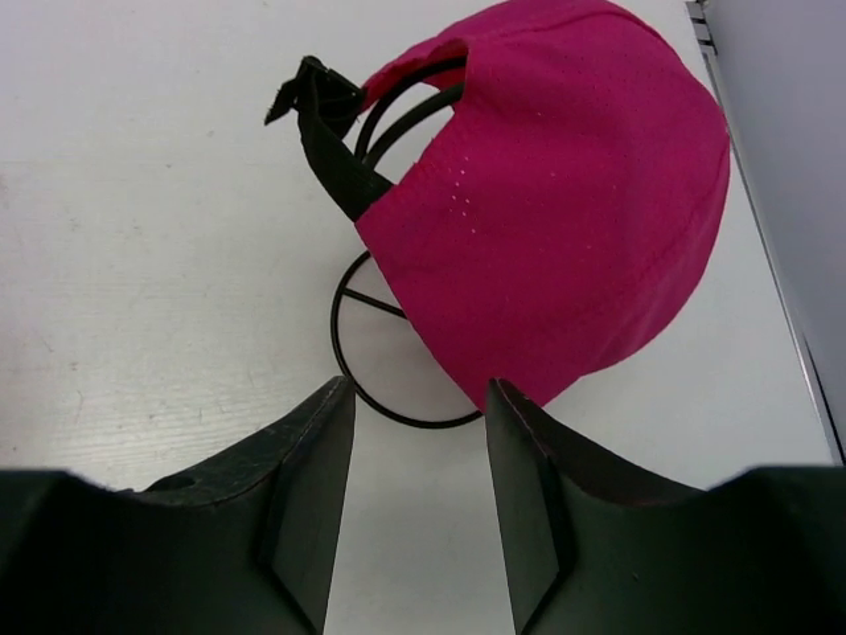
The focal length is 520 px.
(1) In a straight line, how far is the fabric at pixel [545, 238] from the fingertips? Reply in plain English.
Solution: I estimate 5.8 cm.
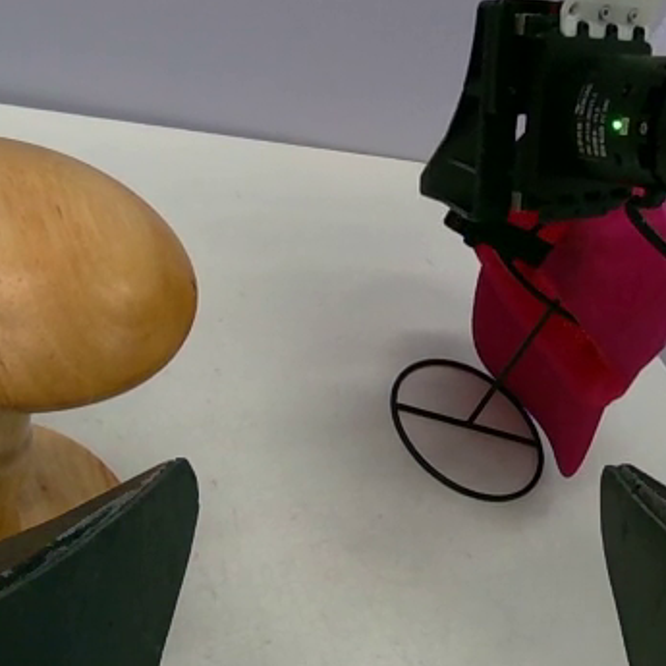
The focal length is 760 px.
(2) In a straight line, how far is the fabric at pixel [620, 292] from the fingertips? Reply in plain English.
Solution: I estimate 35.3 cm.
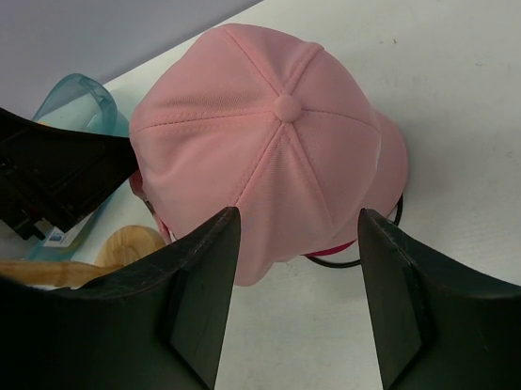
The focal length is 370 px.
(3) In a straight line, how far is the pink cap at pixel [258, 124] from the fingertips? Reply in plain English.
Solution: I estimate 6.7 cm.
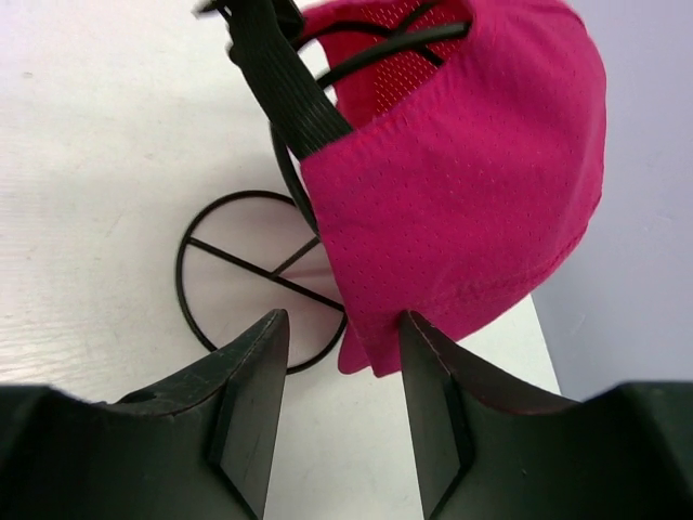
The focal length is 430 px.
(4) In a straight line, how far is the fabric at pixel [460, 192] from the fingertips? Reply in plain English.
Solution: I estimate 5.8 cm.
